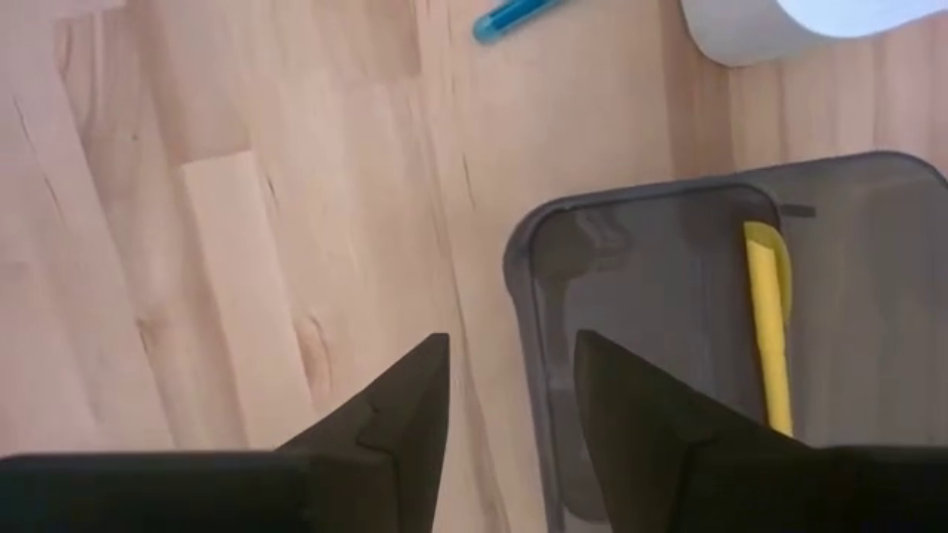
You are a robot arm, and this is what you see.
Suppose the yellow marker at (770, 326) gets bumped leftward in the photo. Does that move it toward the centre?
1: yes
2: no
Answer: 1
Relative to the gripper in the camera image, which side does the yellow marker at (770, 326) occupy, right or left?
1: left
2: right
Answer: 2
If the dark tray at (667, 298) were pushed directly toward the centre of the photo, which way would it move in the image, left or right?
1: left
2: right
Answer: 1
